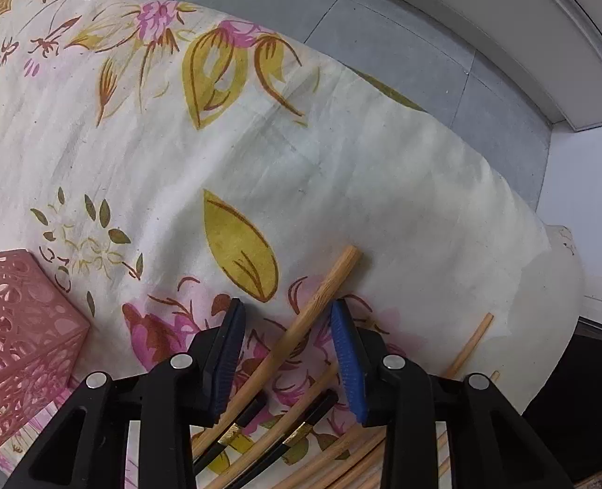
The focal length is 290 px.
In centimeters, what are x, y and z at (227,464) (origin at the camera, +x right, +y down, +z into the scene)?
(-4.3, 13.5, 13.5)

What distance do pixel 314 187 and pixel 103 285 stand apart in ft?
0.38

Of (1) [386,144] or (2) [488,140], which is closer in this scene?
(1) [386,144]

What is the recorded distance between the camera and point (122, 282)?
0.393ft

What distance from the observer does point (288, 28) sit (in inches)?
15.98

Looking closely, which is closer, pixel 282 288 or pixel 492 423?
pixel 492 423

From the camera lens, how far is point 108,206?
0.12 m

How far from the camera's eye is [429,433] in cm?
4.9

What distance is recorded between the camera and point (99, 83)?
0.11 meters

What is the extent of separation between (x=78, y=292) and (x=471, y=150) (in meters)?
0.22

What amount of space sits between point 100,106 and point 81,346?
131 millimetres

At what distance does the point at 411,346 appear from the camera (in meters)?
0.13

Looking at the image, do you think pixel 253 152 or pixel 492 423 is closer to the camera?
pixel 492 423

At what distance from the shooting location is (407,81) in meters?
0.43

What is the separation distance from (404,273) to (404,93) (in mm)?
434

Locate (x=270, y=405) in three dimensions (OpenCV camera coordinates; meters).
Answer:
(-0.015, 0.083, 0.131)

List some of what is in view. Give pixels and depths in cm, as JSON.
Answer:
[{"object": "flowered cloth", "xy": [243, 141], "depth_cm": 11.5}, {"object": "thick bamboo chopstick", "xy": [313, 306], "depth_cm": 12.4}]

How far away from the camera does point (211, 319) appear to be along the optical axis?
123 mm
